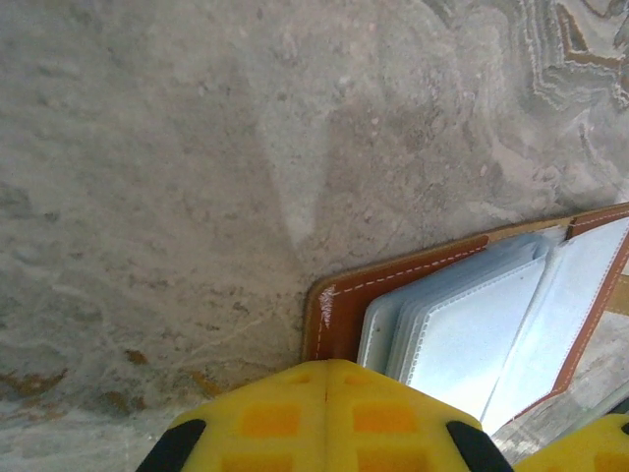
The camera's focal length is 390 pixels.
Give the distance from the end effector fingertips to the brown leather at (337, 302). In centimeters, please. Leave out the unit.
2.3

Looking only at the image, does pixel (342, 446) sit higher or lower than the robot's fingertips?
lower

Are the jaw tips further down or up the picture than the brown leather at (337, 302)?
down

